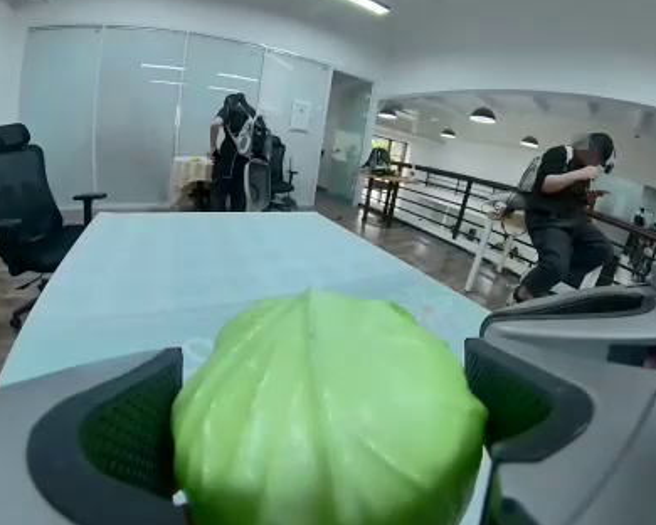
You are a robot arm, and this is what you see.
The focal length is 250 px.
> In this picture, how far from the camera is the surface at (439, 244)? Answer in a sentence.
From the lens, the surface at (439, 244) is about 3153 millimeters away.
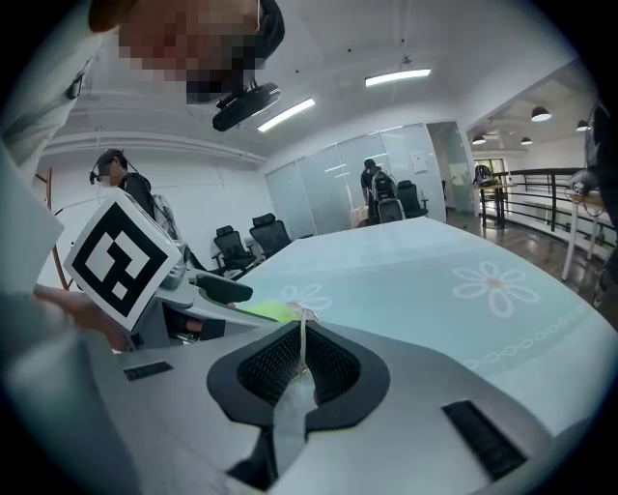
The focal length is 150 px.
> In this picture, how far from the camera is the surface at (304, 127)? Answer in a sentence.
From the lens, the surface at (304, 127) is about 3077 millimeters away.
